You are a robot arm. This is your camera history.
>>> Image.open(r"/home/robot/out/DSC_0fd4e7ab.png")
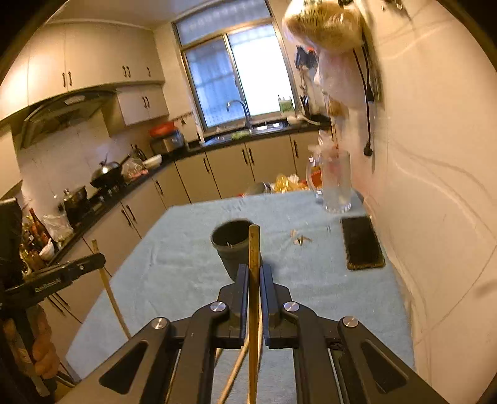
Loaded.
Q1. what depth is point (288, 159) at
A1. Approx. 1.46 m

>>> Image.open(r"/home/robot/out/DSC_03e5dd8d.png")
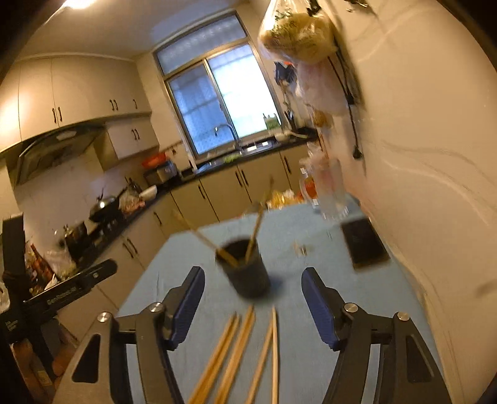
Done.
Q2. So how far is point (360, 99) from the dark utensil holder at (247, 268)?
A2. Approx. 0.56 m

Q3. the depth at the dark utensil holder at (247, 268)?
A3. Approx. 0.31 m

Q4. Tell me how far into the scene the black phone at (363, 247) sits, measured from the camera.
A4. Approx. 0.34 m

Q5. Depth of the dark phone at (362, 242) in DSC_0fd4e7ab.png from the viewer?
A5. Approx. 0.35 m

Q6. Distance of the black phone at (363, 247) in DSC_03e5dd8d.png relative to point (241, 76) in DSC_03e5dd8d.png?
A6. Approx. 2.12 m

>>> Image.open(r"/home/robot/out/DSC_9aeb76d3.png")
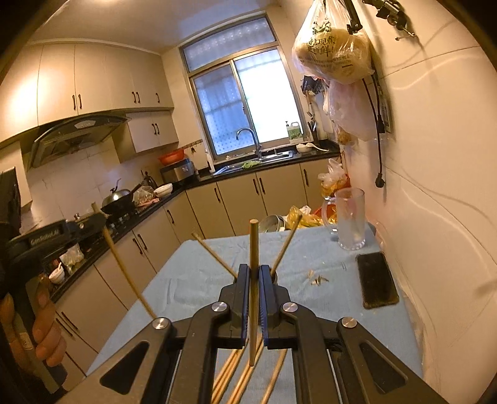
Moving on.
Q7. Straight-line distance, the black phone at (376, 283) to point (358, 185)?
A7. Approx. 0.80 m

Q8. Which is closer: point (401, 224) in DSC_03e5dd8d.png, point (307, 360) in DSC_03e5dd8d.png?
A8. Point (307, 360) in DSC_03e5dd8d.png

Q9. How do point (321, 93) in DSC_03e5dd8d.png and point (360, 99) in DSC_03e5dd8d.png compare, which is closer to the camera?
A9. Point (360, 99) in DSC_03e5dd8d.png

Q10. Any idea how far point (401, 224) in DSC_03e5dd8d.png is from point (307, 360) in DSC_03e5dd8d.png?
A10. Approx. 0.45 m

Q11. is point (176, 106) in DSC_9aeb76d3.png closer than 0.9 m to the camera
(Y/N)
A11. N

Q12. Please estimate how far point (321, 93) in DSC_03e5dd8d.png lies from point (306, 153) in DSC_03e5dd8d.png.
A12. Approx. 0.86 m

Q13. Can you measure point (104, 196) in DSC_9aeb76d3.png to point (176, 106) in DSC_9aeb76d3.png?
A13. Approx. 1.34 m

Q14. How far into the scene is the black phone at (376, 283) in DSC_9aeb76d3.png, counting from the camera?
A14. Approx. 0.33 m

